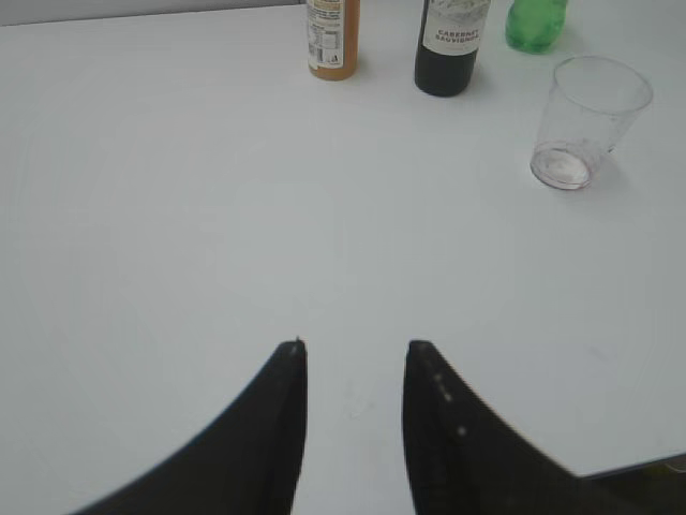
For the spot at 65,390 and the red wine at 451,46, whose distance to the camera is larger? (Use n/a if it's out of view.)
Checking the spot at 65,390 against the red wine at 451,46, the farther from the camera turns out to be the red wine at 451,46.
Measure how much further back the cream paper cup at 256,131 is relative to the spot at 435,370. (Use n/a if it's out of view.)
n/a
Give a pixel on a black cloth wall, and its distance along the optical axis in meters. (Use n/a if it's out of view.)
n/a
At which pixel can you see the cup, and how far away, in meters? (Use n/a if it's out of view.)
587,121, 0.387 metres
